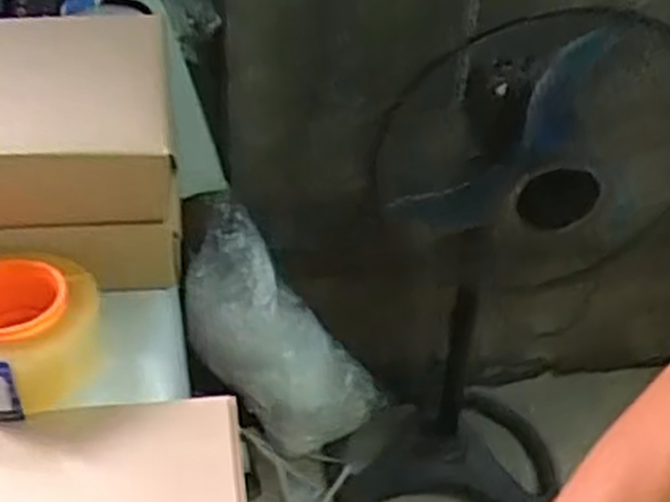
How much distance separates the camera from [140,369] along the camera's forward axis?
26.46 inches

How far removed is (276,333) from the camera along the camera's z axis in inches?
60.32

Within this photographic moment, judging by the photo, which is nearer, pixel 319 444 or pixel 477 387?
pixel 319 444

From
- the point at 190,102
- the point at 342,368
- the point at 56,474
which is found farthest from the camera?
the point at 342,368

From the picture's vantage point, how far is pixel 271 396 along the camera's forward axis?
1.597 meters

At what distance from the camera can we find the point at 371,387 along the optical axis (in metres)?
1.704

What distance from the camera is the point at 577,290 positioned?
142.5 centimetres

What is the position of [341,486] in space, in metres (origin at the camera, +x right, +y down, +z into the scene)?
(0.011, 0.434, 1.615)

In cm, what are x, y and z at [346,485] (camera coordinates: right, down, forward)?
(2.0, 43.1, 161.8)

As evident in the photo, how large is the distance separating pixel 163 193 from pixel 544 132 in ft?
1.922

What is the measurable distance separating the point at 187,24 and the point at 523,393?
105.6 cm

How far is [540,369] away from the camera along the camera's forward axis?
195.3 centimetres

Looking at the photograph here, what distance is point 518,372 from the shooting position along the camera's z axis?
1.949m

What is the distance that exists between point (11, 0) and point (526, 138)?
26.73 inches

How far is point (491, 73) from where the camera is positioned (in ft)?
4.357

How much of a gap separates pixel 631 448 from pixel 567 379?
1624 millimetres

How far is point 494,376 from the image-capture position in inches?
76.14

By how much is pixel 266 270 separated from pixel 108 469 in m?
0.954

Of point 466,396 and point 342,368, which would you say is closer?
point 342,368

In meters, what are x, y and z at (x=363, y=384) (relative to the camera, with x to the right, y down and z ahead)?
(0.054, 0.255, 1.687)

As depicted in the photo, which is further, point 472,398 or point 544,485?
point 472,398

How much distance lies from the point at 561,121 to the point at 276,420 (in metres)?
0.807

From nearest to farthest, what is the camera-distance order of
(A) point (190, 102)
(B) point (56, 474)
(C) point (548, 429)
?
(B) point (56, 474), (A) point (190, 102), (C) point (548, 429)
